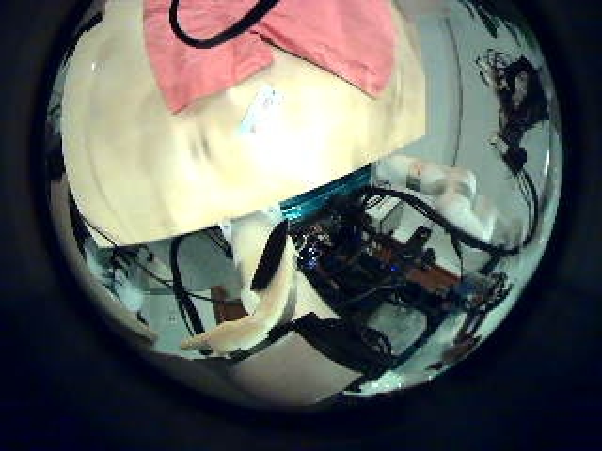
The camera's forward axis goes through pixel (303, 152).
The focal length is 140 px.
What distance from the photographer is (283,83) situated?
20.9 centimetres

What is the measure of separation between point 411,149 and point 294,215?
1178 mm

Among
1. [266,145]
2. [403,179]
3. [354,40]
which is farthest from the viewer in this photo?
[403,179]

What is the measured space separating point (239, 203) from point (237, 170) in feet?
0.20

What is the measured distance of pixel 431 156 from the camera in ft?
2.88

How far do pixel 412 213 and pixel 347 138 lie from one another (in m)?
1.40

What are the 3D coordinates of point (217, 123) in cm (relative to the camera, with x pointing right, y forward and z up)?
(-11.9, 17.7, 4.1)

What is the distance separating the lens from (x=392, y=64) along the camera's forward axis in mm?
333

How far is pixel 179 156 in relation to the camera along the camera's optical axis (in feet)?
0.52

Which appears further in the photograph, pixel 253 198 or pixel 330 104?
pixel 330 104

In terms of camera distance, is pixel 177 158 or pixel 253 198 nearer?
pixel 177 158

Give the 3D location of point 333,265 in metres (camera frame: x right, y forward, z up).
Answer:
(0.150, 0.571, -0.559)

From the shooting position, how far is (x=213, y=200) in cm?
19.4

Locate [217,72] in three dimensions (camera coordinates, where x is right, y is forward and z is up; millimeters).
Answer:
(-112, 152, 105)

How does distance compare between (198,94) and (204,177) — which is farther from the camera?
(204,177)

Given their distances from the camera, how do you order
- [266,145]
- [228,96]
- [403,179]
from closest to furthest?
1. [228,96]
2. [266,145]
3. [403,179]

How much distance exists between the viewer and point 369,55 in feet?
0.92

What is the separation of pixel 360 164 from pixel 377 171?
15.0 cm

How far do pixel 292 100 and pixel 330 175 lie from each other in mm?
172

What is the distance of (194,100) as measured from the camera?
0.15 m

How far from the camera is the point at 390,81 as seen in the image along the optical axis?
13.43 inches

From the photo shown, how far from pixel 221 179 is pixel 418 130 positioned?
28.23 inches

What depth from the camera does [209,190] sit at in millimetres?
189
